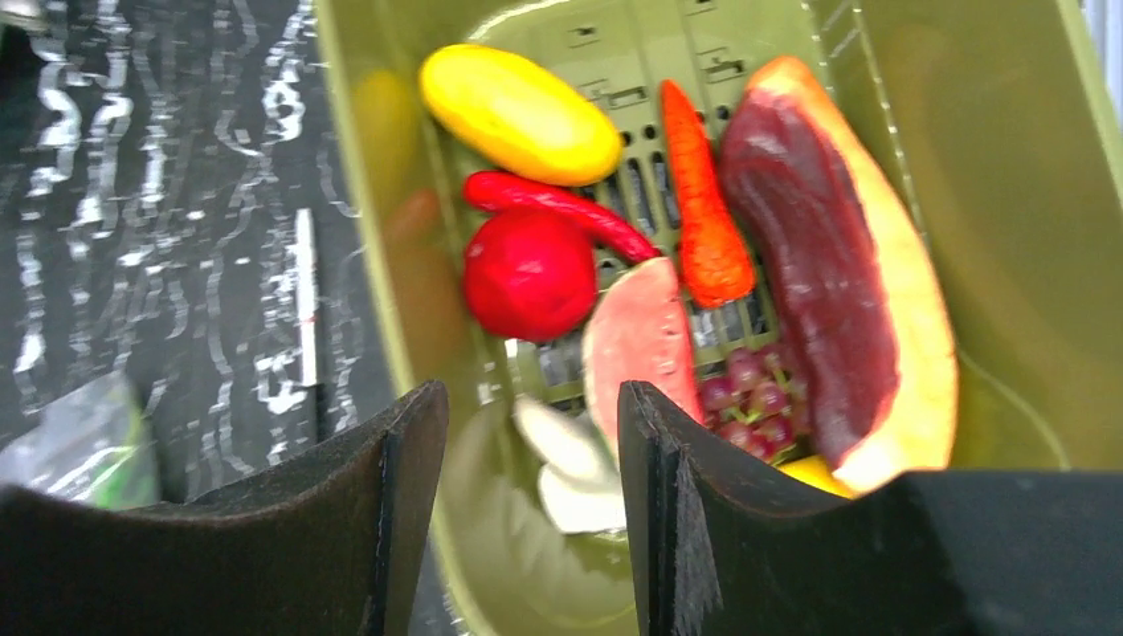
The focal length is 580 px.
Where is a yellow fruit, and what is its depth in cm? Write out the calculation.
Position in the image: (505, 105)
Edges: (430, 56), (607, 174)
Size in pixels = √((607 - 430)² + (174 - 56)²) = 213 px
Actual size ≈ 11.7 cm
Depth = focal length × actual size / size in pixels = 580 × 11.7 / 213 = 31.9 cm
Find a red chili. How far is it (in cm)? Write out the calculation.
Position in the image: (497, 191)
Edges: (467, 180), (653, 245)
Size in pixels = √((653 - 467)² + (245 - 180)²) = 197 px
Actual size ≈ 11.6 cm
Depth = focal length × actual size / size in pixels = 580 × 11.6 / 197 = 34.2 cm
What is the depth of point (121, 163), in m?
0.408
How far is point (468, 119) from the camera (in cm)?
31.5
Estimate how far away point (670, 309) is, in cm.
31.8
